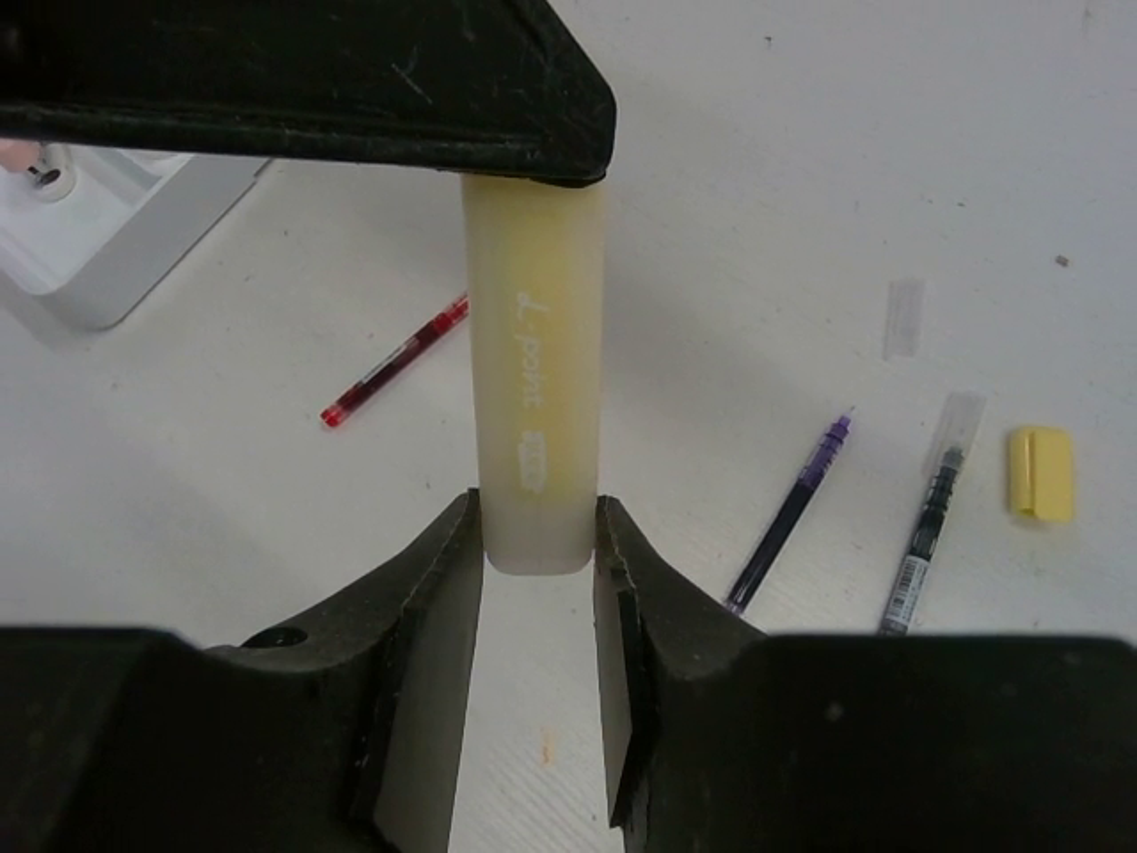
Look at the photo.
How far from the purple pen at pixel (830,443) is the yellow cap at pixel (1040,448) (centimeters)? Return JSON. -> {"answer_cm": 8.7}
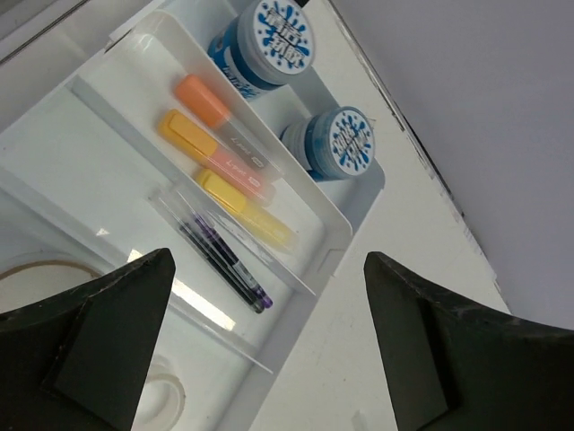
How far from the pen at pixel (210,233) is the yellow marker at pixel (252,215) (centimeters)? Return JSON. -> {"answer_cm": 4.1}
